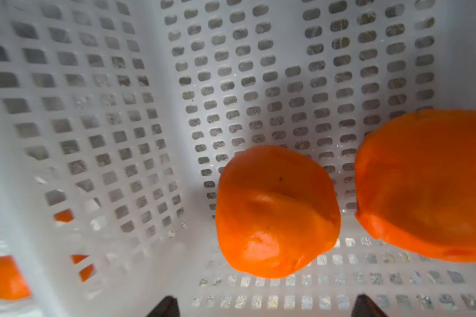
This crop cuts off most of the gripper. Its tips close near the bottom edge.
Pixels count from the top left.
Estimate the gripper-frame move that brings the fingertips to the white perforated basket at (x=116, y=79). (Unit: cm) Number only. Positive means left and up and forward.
+9.7, +7.3, +9.5
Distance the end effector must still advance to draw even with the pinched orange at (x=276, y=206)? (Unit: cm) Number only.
3.4
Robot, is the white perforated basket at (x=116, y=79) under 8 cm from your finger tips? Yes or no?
no
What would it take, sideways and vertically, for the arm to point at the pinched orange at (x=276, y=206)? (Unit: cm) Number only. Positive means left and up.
-0.3, +2.4
